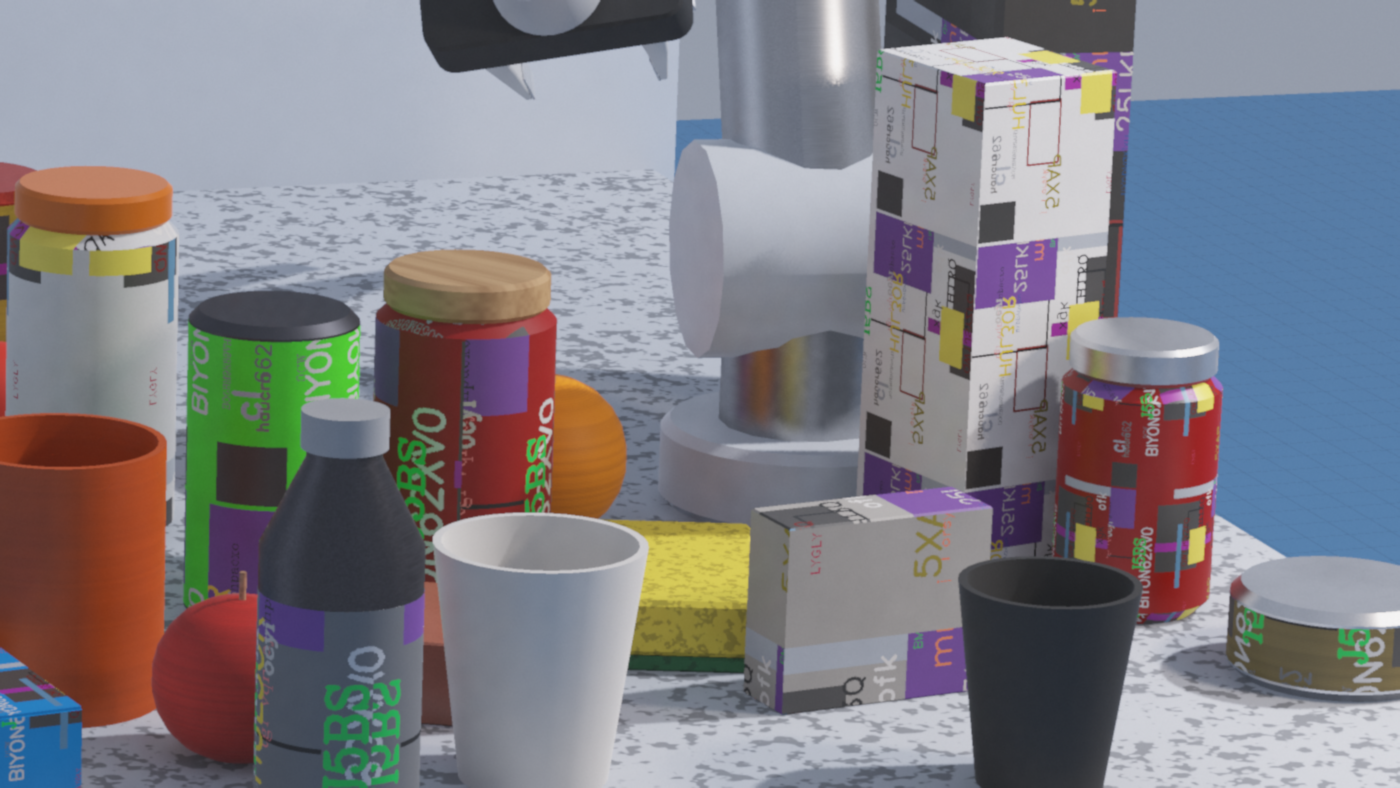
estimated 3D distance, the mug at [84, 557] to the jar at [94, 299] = 23 cm
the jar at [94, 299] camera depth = 237 cm
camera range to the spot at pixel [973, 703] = 214 cm
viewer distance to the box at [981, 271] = 235 cm
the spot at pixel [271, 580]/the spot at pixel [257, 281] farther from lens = The spot at pixel [257, 281]
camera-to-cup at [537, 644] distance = 210 cm
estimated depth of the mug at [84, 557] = 216 cm
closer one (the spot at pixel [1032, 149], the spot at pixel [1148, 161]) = The spot at pixel [1032, 149]
